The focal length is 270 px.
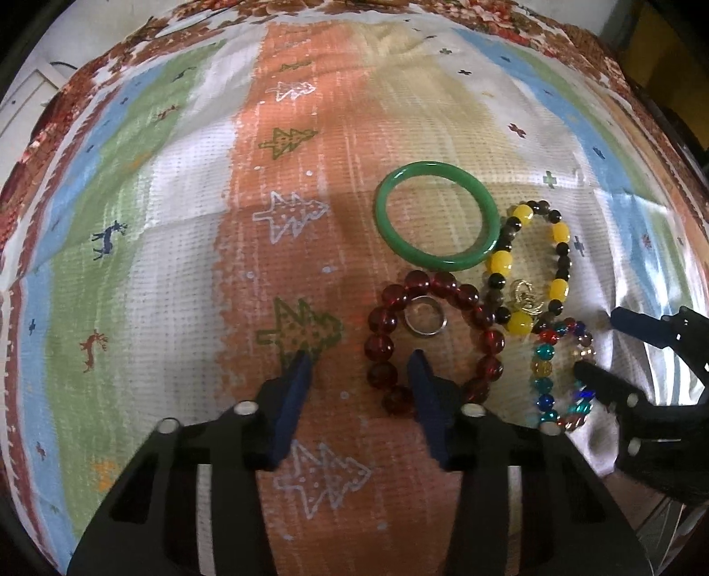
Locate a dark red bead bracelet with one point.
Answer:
(436, 344)

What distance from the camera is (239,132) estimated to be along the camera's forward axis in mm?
166

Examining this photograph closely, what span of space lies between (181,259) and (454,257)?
0.500 feet

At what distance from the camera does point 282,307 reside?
12.6cm

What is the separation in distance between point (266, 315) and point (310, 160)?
103mm

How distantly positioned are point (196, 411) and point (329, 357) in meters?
0.071

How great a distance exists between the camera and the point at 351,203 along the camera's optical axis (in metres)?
0.149

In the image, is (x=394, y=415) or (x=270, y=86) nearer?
(x=394, y=415)

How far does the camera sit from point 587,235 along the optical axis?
14.9cm

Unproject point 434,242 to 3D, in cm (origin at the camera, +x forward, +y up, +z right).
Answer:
(14.3, 2.7, 4.1)

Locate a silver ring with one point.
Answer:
[424,317]

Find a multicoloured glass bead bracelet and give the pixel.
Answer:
(560, 376)

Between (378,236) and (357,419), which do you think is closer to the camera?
(357,419)

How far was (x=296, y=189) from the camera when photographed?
15.1 cm

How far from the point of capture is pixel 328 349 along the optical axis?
12.1cm

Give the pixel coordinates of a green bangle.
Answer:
(436,215)

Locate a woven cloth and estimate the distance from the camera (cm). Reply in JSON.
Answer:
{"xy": [177, 248], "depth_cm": 13.3}

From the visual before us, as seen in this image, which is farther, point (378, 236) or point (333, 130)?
point (333, 130)

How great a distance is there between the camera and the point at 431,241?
14.3 centimetres

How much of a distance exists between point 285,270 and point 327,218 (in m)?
0.037

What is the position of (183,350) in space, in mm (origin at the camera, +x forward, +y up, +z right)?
(113, -29, -88)

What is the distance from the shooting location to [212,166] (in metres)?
0.155
